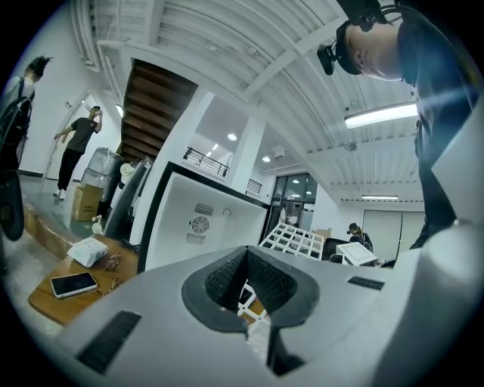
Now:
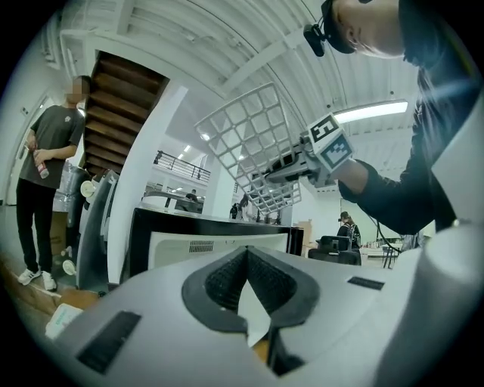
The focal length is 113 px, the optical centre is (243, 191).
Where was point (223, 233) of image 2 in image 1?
[207, 184]
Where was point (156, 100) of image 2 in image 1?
[186, 103]
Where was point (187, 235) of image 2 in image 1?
[188, 178]
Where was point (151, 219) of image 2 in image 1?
[174, 166]
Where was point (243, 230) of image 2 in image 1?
[222, 187]
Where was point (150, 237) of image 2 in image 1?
[172, 173]
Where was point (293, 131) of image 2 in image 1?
[313, 134]
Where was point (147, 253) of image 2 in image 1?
[169, 180]
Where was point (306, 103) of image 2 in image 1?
[325, 106]
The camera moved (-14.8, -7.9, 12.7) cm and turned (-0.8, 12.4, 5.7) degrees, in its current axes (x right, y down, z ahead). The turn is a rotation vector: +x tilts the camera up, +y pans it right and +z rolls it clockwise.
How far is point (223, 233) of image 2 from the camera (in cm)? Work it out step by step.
Same point in image 1: (207, 184)
Lens distortion: small
With the camera's turn undone = (207, 184) rotated by (0.8, -12.4, -5.7) degrees = (177, 187)
Shift in x = 177 - 223 = -46 px
Pixels from centre = 177 - 243 = -66 px
Depth = (focal length · move right - pixels from centre · move ahead) / shift = (113 · (-14.8) - (-66) · 12.7) / (-46) = (-1672.4 - (-838.2)) / (-46) = -834.2 / (-46) = 18.1 cm
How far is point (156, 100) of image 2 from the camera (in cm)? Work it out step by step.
Same point in image 1: (186, 103)
Lens distortion: too large to triangulate
Depth ≈ 121.4 cm
